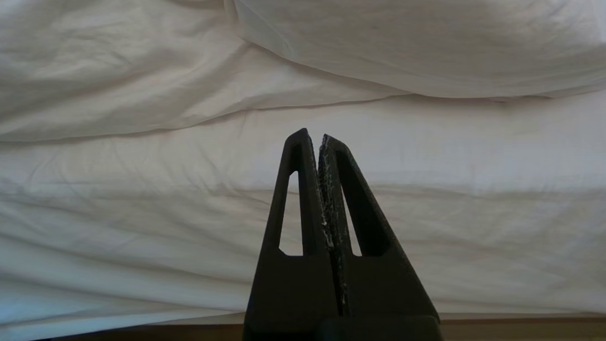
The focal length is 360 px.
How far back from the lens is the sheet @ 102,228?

The photo places the sheet @ 102,228 at a depth of 36.4 cm.

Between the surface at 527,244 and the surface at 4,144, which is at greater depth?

From the camera's viewpoint, the farther of the surface at 527,244 and the surface at 4,144 is the surface at 527,244.

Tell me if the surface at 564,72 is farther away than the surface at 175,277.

No.

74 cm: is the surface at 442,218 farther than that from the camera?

No.

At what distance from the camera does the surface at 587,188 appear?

From where the picture was taken, the surface at 587,188 is about 36.3 cm away.

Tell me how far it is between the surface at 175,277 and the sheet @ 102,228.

The actual distance between the surface at 175,277 and the sheet @ 102,228 is close to 10.2 cm.

